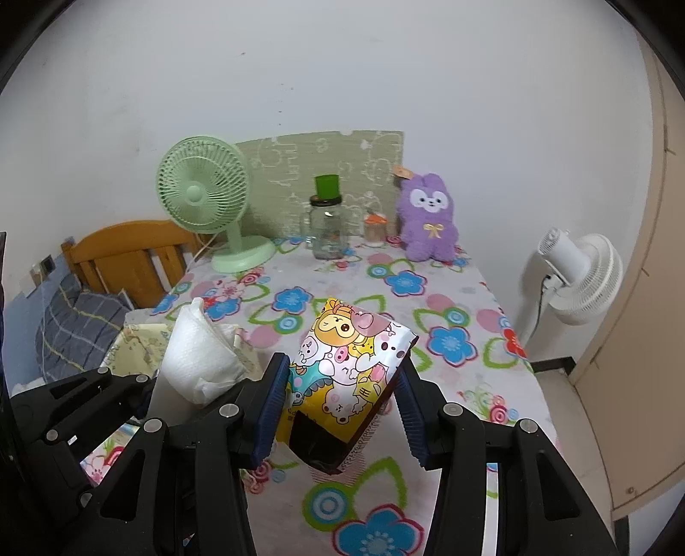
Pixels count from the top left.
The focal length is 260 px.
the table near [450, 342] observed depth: 370 millimeters
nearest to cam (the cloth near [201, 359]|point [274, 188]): The cloth near [201, 359]
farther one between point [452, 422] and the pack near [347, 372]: The pack near [347, 372]
